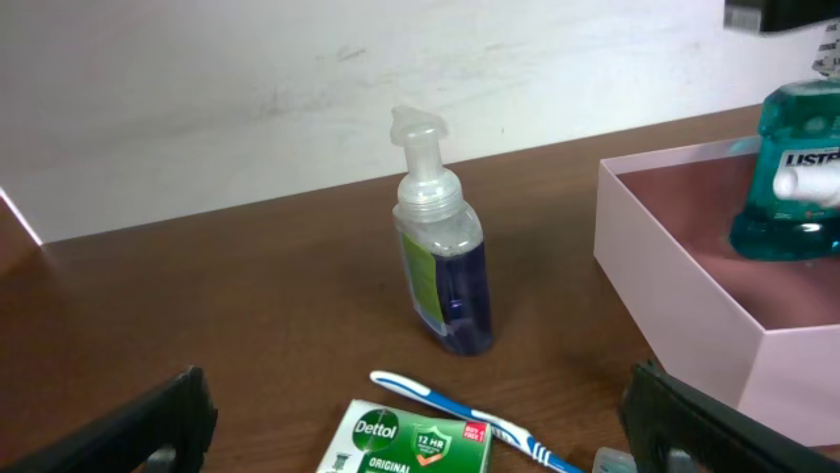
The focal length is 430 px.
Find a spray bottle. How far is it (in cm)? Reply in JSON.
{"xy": [436, 218], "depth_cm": 25.7}
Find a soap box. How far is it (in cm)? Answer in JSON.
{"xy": [389, 440], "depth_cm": 23.5}
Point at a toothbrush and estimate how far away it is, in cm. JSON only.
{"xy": [391, 381], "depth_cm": 29.6}
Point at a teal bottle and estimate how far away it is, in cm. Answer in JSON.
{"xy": [785, 230], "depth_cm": 32.3}
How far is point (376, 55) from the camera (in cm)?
54.3
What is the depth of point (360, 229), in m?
0.51
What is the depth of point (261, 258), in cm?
49.5
